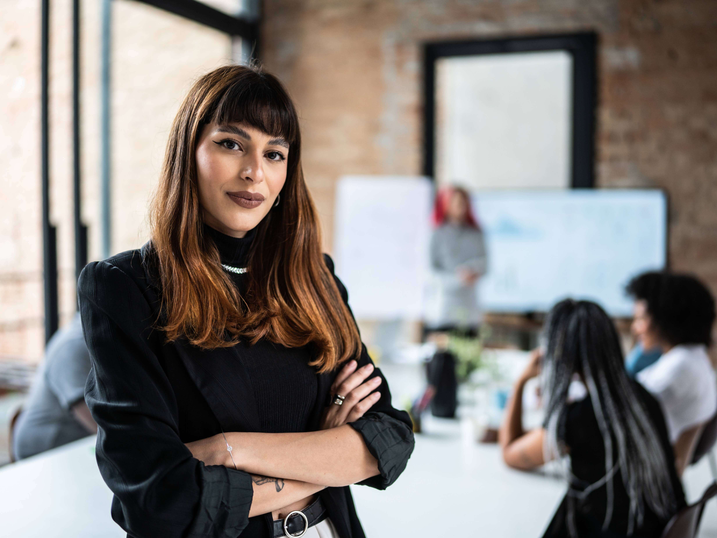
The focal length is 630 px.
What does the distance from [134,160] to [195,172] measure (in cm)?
417

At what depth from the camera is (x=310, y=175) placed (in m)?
5.66

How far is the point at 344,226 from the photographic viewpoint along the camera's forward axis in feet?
17.2

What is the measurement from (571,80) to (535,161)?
1538 millimetres

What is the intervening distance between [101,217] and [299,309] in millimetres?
3836

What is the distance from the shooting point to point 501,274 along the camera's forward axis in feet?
16.1

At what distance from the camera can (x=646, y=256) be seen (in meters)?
4.55

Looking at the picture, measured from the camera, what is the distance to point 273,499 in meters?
1.11

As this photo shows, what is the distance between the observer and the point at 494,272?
492 centimetres

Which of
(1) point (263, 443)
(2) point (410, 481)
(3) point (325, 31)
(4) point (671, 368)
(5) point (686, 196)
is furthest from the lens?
(3) point (325, 31)

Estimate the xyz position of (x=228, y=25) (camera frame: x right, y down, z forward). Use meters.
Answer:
(-1.08, -2.03, 5.29)

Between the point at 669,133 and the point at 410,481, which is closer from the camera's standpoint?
the point at 410,481

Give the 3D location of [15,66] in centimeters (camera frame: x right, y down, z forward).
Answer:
(-200, -118, 373)

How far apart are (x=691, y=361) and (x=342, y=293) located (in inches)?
65.7

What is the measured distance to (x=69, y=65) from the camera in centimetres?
371

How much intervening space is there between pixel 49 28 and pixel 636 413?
3.43 m

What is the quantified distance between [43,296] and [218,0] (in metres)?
3.00

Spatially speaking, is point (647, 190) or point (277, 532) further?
point (647, 190)

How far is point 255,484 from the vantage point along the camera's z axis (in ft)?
3.60

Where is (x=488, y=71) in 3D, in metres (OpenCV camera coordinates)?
(1.32, -2.00, 6.35)

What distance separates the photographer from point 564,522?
171cm

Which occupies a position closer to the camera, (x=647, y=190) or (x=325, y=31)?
(x=647, y=190)

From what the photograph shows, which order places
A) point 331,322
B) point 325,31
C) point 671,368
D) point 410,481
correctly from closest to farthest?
point 331,322 → point 410,481 → point 671,368 → point 325,31
